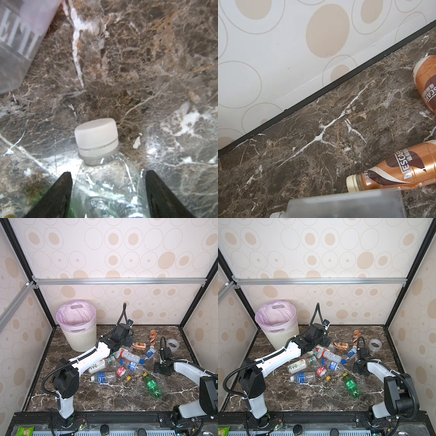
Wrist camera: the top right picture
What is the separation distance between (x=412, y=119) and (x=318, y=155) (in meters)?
0.199

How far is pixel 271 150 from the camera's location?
1.353 feet

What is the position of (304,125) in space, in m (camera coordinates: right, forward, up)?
(-0.048, 0.429, -0.036)

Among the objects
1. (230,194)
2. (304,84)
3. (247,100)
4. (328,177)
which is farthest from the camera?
(304,84)

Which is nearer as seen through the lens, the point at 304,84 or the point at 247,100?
the point at 247,100

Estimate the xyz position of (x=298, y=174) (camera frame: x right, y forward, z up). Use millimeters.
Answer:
(-55, 364, -121)

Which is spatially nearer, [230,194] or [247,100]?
[230,194]

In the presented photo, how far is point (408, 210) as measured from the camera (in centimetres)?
28.2

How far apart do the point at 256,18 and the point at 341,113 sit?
229 mm

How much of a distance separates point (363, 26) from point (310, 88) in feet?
0.608

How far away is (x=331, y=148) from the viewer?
37.9 cm

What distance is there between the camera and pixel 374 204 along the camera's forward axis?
0.825ft

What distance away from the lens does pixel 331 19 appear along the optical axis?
0.422 m

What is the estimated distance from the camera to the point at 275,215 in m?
0.286

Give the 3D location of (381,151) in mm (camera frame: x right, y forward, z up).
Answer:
(102, 350, -75)

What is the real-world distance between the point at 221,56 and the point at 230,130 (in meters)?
0.171

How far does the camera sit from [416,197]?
11.39 inches

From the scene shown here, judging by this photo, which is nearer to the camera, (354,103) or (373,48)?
(354,103)

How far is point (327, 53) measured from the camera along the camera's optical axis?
46.5 centimetres

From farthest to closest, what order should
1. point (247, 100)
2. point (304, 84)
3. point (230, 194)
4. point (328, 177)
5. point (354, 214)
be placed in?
point (304, 84), point (247, 100), point (230, 194), point (328, 177), point (354, 214)

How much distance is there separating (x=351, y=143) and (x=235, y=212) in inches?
9.96

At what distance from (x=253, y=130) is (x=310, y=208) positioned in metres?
0.282

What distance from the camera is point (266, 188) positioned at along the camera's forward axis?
0.364m
